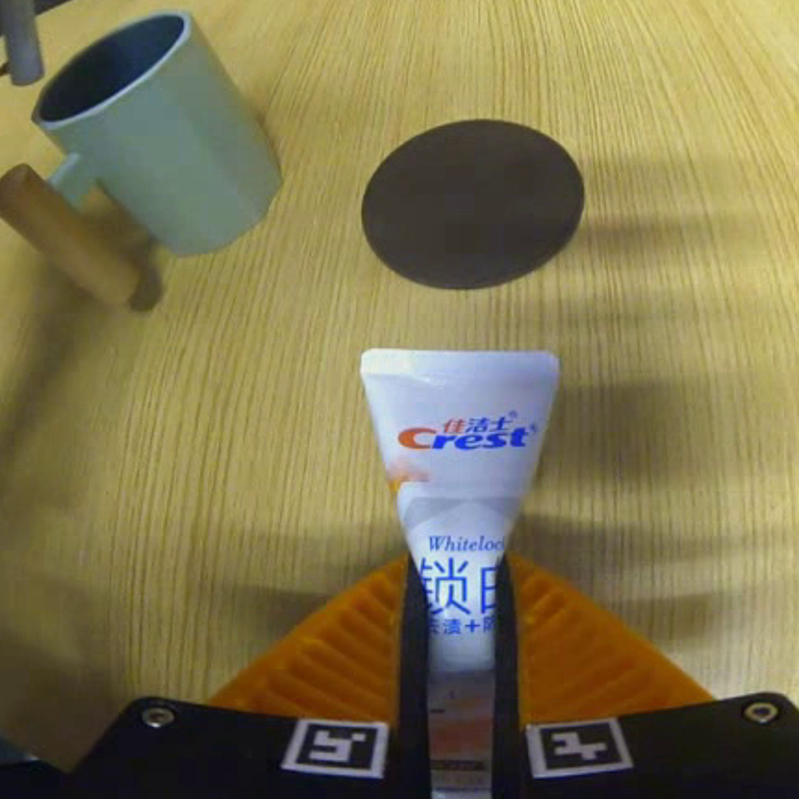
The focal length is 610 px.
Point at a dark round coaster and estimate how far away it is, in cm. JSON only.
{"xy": [473, 199], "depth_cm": 23.1}
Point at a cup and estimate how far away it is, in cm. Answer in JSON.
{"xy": [143, 115], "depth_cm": 17.7}
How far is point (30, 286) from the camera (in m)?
0.278
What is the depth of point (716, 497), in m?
0.167
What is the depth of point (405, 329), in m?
0.213
